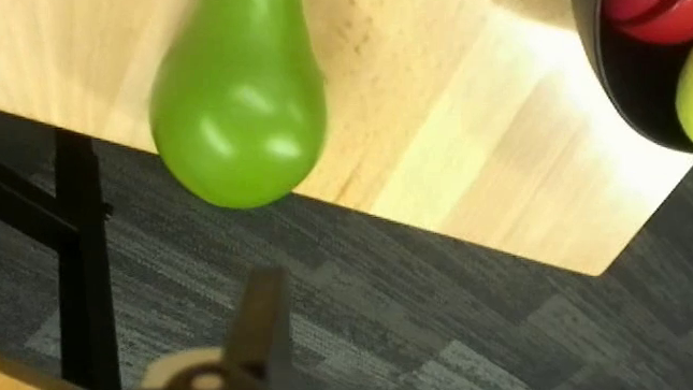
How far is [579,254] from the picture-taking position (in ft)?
1.44

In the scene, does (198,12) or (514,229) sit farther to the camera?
(514,229)

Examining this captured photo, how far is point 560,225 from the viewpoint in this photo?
0.42 m

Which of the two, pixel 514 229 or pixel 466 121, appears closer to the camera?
pixel 466 121

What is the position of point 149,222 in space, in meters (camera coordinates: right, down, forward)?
(-0.346, 0.052, 1.414)

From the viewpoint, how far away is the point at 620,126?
0.39 m

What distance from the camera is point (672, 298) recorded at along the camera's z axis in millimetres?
1900

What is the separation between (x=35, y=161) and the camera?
1.27 m

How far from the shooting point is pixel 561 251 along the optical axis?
1.420 ft

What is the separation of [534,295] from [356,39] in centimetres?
153.8

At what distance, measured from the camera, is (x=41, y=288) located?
1.45 meters

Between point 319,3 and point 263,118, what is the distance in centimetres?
6.7

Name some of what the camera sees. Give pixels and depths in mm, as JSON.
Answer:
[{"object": "light wooden desk", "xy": [456, 133], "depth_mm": 365}, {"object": "glossy green plastic pear", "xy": [241, 90], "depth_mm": 266}]

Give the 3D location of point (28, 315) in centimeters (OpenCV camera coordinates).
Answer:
(-58.4, 22.4, 147.2)

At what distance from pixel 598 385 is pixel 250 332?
208.2 cm

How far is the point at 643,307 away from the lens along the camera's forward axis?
1.89m

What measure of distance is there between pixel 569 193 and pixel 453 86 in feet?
0.33

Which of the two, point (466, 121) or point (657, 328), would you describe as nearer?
point (466, 121)
